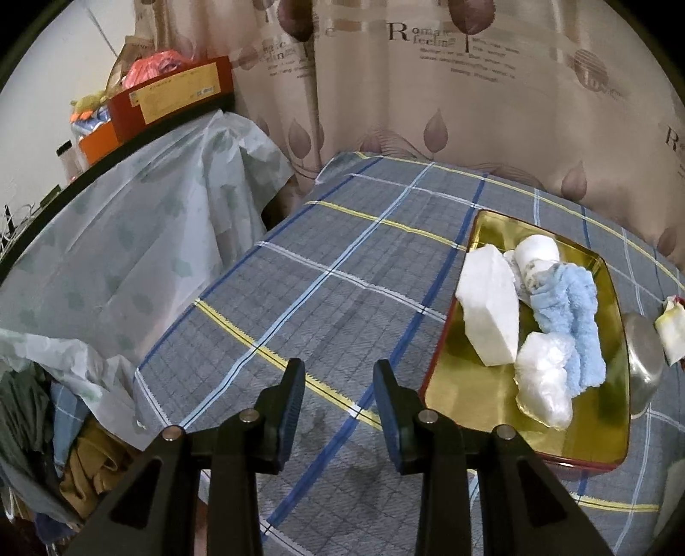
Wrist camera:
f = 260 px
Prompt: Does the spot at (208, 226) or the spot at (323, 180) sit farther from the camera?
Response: The spot at (208, 226) is farther.

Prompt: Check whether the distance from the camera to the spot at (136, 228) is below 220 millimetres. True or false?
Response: False.

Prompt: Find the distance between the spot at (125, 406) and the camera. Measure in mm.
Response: It's roughly 461 millimetres from the lens.

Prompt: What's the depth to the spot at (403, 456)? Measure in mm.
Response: Roughly 65 millimetres from the viewpoint.

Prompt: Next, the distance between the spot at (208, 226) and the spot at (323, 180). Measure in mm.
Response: It's about 326 millimetres.

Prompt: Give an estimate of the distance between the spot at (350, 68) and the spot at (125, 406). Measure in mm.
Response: Best guess: 903 millimetres.

